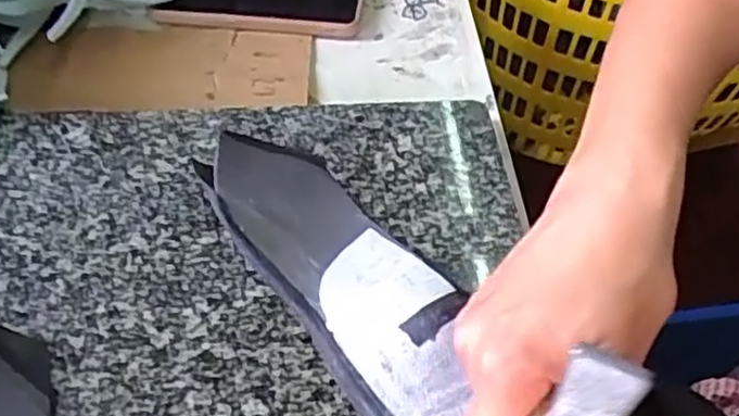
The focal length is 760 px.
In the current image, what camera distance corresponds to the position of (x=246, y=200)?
413mm

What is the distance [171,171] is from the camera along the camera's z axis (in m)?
0.45

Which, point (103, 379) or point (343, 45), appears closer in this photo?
point (103, 379)

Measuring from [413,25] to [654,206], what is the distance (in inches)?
13.16

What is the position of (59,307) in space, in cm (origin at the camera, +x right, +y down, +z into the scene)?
(-15.9, 5.1, 38.5)

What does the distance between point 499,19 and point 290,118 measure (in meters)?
0.37

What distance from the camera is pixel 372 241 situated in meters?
0.41

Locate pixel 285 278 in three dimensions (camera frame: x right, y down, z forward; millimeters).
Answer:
(-43, 36, 390)

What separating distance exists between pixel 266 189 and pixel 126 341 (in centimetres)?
11.0

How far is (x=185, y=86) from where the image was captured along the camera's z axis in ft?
1.74

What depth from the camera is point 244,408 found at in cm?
35.1

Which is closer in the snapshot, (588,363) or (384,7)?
(588,363)

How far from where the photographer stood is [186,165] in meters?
0.45

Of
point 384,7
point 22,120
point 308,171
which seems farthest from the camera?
point 384,7

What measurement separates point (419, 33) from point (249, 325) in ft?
0.98

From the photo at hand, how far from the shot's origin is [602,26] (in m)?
0.72

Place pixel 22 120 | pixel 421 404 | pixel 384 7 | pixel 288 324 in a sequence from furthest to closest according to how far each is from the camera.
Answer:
pixel 384 7
pixel 22 120
pixel 288 324
pixel 421 404

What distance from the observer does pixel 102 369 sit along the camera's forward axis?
36.3cm

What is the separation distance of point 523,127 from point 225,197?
21.70 inches

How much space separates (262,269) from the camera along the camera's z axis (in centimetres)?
39.6

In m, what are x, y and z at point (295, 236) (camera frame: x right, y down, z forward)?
(-0.040, 0.015, 0.409)

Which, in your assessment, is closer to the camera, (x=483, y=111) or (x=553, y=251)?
(x=553, y=251)
